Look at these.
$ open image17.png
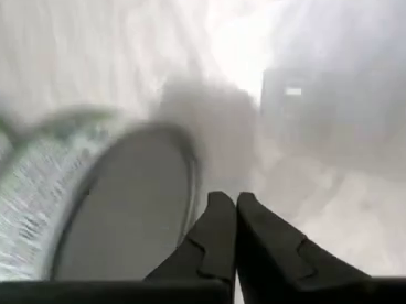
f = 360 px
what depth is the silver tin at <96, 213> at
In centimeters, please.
13.1
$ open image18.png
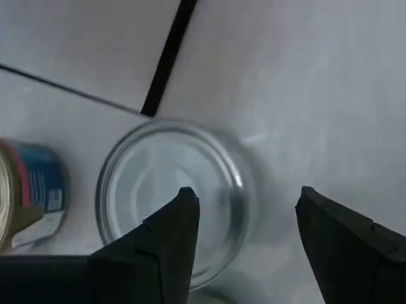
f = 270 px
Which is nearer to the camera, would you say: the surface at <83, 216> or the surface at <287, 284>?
surface at <287, 284>
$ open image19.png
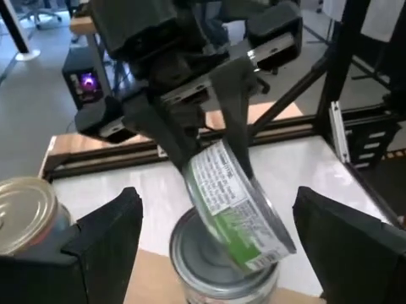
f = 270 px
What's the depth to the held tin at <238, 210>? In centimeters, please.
15.1
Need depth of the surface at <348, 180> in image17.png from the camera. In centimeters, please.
12.4
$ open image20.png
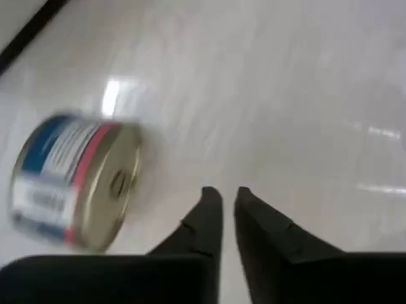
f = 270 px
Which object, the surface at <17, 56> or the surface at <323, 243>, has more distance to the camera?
surface at <17, 56>
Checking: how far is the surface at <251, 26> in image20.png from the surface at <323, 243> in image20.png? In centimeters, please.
19.5
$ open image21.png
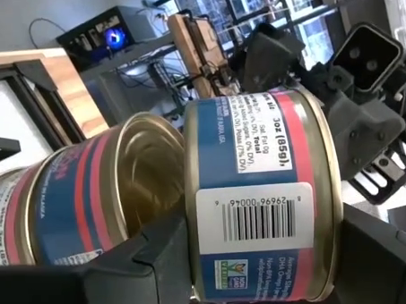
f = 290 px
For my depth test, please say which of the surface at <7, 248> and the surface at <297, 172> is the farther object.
surface at <7, 248>
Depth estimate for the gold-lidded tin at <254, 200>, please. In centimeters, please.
8.1
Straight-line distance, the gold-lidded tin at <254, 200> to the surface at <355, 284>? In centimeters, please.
3.5
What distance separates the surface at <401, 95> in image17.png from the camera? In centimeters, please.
11.0
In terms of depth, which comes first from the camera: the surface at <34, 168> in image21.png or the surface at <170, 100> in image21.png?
surface at <34, 168> in image21.png
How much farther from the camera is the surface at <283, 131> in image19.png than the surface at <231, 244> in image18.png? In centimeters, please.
61.7
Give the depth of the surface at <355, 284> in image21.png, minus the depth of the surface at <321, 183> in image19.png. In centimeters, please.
-56.5
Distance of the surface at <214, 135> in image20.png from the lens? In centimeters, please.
22.0
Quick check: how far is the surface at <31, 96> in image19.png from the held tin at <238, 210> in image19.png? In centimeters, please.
283.5
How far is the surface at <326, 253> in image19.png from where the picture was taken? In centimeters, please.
8.4
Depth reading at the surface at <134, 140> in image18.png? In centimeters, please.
15.8
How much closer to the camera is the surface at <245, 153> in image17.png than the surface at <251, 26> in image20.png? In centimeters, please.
7.8
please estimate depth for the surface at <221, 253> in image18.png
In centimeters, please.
13.7
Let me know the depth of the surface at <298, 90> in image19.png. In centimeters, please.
64.3
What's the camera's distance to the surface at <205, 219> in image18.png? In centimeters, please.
13.9
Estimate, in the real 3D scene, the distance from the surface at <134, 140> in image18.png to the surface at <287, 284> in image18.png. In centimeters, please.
11.4
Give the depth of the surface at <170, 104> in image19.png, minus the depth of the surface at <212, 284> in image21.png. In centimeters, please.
13.1
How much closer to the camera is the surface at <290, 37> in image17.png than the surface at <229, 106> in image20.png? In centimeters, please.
9.9
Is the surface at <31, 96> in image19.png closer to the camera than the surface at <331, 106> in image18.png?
No.
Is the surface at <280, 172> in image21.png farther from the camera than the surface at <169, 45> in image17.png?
No.
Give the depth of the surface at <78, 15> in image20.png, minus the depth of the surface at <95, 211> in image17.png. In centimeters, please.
7.6
